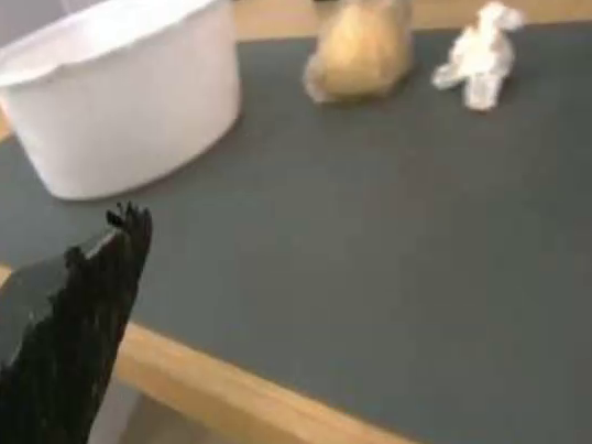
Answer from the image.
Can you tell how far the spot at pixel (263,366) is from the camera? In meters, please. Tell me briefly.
The depth of the spot at pixel (263,366) is 0.267 meters.
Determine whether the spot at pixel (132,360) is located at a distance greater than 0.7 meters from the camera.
Nope.
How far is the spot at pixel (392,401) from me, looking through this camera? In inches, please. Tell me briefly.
The spot at pixel (392,401) sits 9.1 inches from the camera.
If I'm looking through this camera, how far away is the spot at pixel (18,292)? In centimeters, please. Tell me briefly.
The distance between the lens and the spot at pixel (18,292) is 9.3 centimeters.
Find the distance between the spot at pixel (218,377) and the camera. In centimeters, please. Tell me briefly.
In this image, the depth of the spot at pixel (218,377) is roughly 27.0 centimeters.
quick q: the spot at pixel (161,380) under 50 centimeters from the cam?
Yep.
